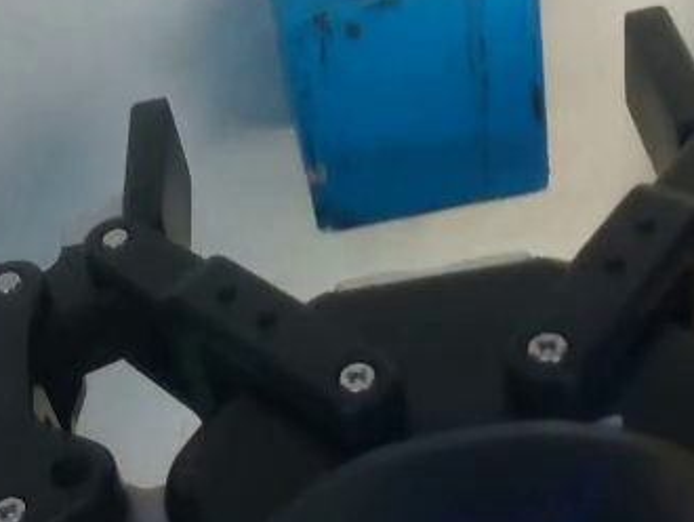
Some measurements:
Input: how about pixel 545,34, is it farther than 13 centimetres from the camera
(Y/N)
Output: Y
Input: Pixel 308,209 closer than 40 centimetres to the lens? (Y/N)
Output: Y
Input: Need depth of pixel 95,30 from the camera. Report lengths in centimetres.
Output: ~28.8 centimetres
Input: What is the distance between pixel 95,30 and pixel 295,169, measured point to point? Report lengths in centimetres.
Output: ~6.0 centimetres
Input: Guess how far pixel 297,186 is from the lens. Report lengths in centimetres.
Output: ~31.7 centimetres
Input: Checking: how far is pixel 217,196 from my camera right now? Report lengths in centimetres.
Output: ~31.5 centimetres
